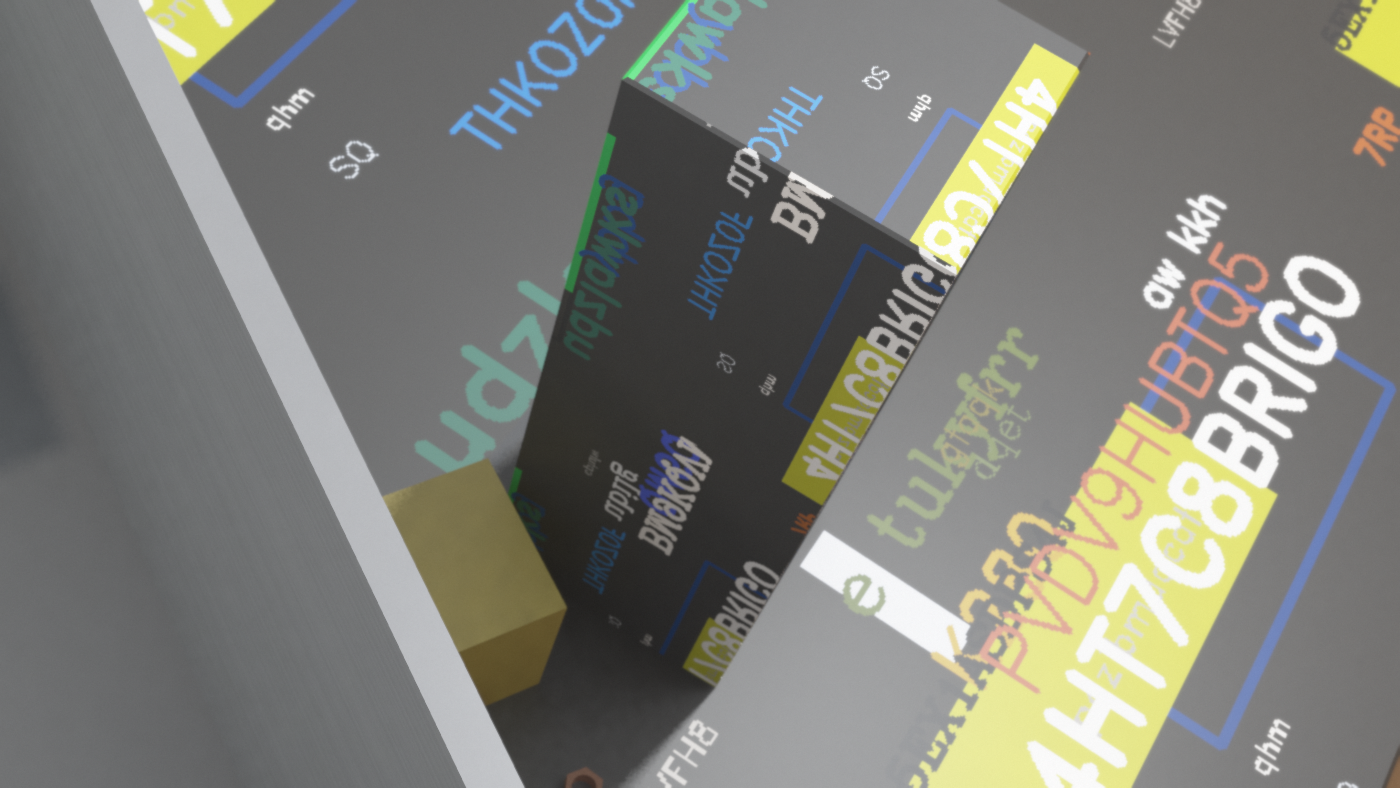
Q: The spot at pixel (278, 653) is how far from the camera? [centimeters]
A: 37.8
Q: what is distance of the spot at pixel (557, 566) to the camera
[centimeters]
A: 52.6
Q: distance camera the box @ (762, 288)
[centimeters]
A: 39.0
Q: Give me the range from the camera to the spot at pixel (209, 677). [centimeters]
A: 47.7
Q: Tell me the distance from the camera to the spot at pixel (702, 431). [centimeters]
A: 44.0
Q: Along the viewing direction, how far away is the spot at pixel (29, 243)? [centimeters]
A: 51.4
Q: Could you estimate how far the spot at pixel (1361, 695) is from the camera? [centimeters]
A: 57.7
